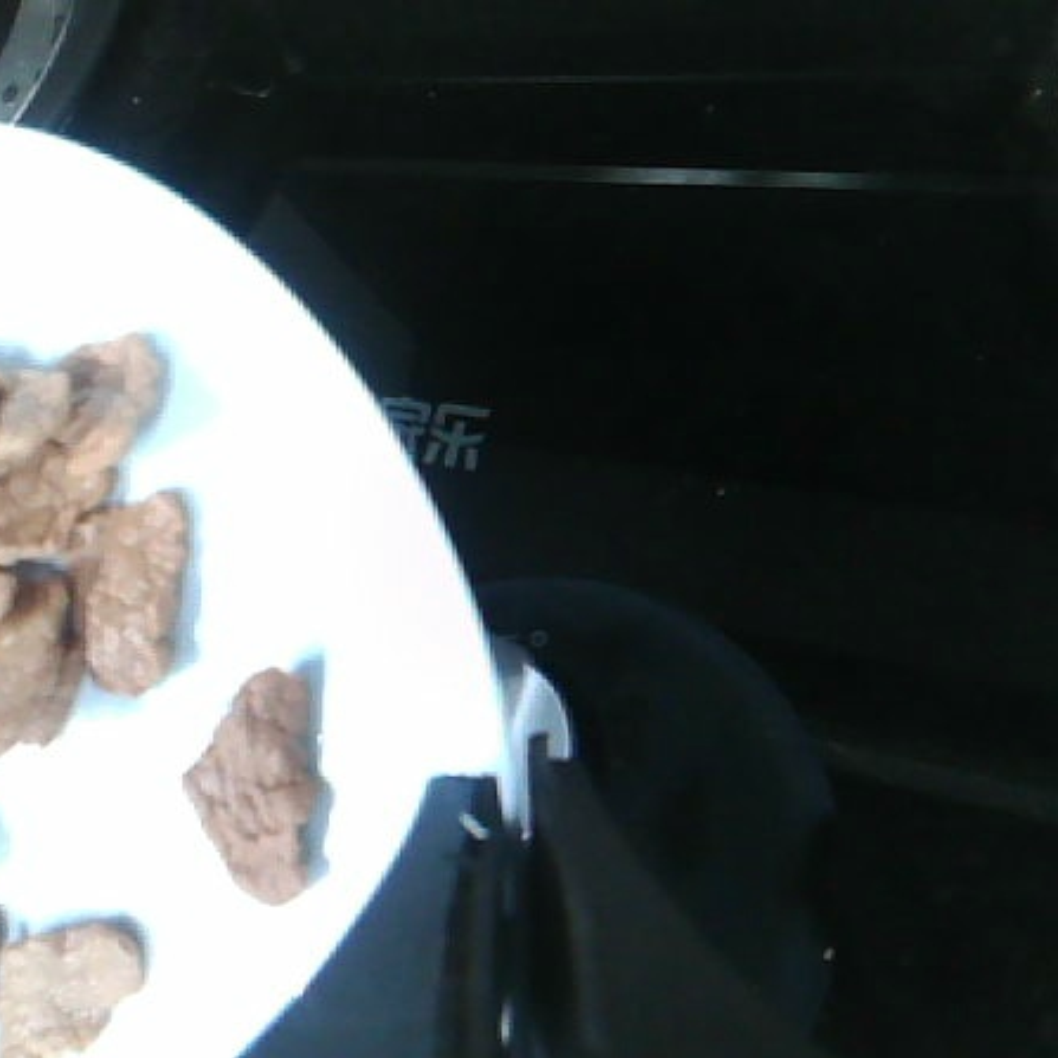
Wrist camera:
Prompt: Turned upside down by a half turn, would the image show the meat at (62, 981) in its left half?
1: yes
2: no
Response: 2

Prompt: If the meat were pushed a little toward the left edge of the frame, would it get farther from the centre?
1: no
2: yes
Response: 2

